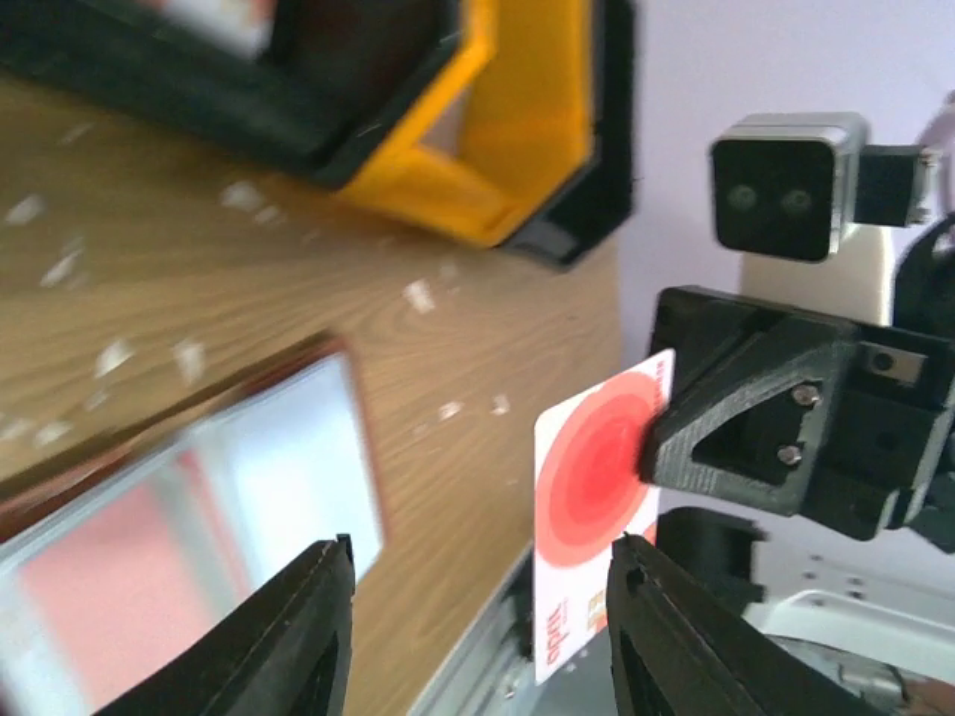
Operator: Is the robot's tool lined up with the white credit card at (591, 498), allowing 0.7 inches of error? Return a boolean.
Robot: False
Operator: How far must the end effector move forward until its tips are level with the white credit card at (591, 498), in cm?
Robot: 5.4
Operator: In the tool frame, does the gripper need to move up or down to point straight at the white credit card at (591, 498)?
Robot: down
